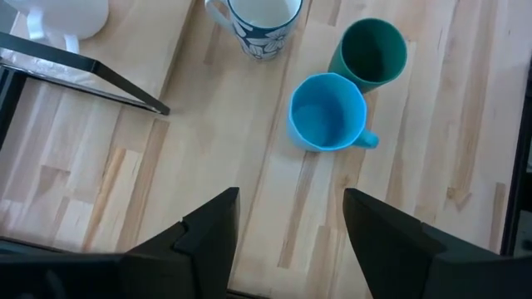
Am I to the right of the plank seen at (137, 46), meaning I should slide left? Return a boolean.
true
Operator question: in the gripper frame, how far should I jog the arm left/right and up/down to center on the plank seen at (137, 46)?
left: 17.8 cm; up: 6.6 cm
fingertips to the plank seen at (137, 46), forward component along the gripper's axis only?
roughly 27.0 cm
